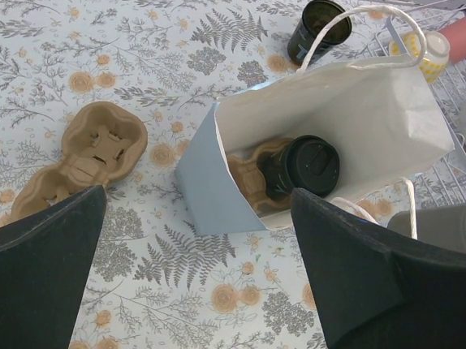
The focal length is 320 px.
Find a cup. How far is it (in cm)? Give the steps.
Pixel: (306, 164)
Edge pixels: (261, 169), (339, 164)
Apparent size = √((339 − 261)² + (169 − 164)²) = 78 px
True size ≈ 11.1 cm
Depth = focal length × true size ÷ apparent size = 320 × 11.1 ÷ 78 = 45.5 cm
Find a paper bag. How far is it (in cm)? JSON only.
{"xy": [373, 107], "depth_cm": 35.6}
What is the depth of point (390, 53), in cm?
63.2
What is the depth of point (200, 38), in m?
0.594
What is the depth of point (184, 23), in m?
0.597
